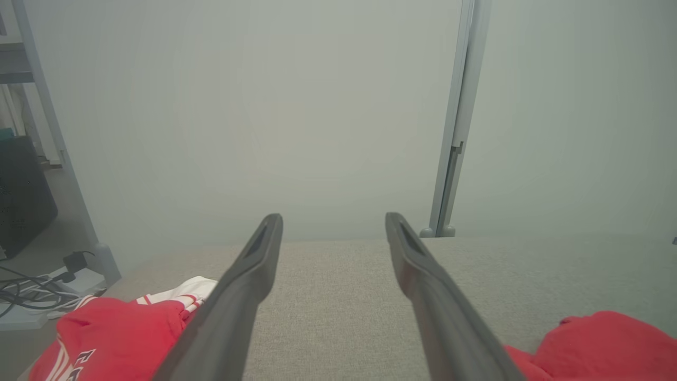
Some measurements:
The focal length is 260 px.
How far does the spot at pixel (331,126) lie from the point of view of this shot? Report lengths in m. Its depth is about 0.666 m.
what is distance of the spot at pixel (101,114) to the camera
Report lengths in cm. Estimated at 59.1 cm.
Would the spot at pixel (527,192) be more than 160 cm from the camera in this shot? Nope.
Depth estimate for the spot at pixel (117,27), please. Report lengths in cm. Roughly 53.2 cm.
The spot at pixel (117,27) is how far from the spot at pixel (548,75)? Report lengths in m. The distance is about 1.050 m.
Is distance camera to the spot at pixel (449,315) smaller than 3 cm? Nope.
